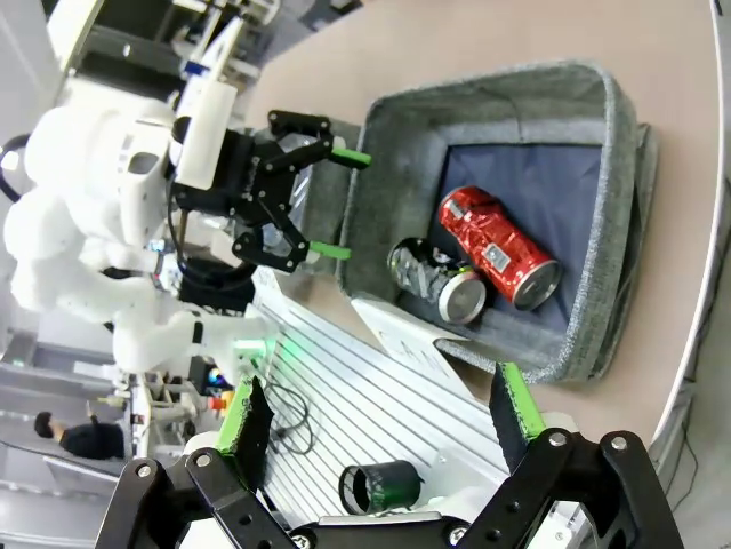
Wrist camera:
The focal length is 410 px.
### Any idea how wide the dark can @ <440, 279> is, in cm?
around 4.8 centimetres

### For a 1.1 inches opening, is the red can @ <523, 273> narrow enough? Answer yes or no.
no

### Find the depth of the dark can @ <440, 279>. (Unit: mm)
around 382 millimetres

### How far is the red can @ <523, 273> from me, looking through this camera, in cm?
around 30.6 centimetres

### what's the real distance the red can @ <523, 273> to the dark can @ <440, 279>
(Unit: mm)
around 93 millimetres

